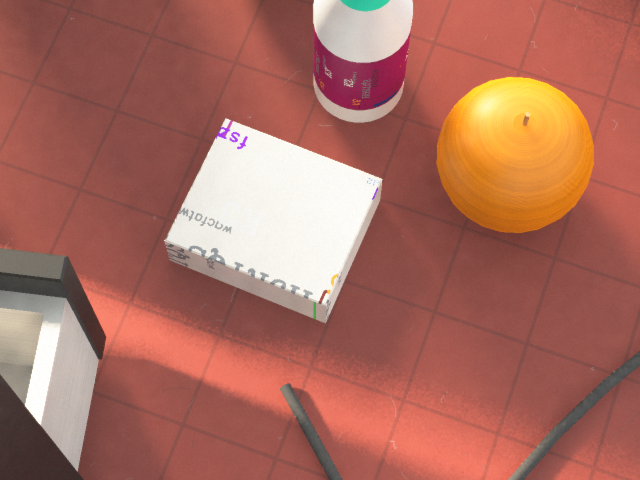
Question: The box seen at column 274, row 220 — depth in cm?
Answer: 69.4

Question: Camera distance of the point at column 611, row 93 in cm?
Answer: 75.4

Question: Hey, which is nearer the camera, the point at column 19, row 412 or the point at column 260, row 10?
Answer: point at column 19, row 412

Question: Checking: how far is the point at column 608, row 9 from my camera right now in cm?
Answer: 77.3

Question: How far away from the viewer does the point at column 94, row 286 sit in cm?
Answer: 71.3

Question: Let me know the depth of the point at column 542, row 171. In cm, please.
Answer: 66.4

